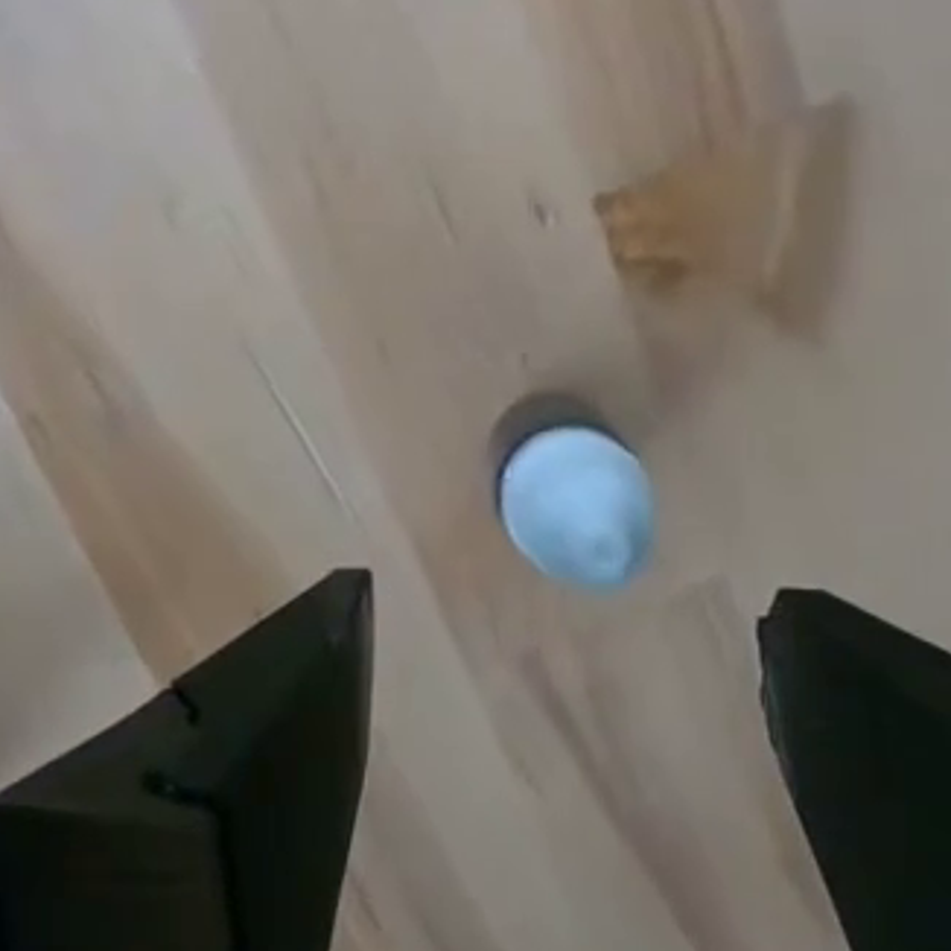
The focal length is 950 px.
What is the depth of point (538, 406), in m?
0.144
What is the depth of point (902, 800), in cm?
7.7
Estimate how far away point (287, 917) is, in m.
0.074
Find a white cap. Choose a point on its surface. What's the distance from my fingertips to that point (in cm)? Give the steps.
Where the fingertips would meet: at (579, 617), depth ≈ 11.0 cm
White cap: at (573, 506), depth ≈ 11.0 cm
Forward = object depth - fingertip depth = 11.0 - 11.0 = 0.0 cm
Right of the fingertips ≈ -0.1 cm
Down from the fingertips ≈ -1.3 cm
Straight-line distance = sqrt(forward^2 + right^2 + down^2) = sqrt(0.0^2 + (-0.1)^2 + (-1.3)^2) = 1.3 cm
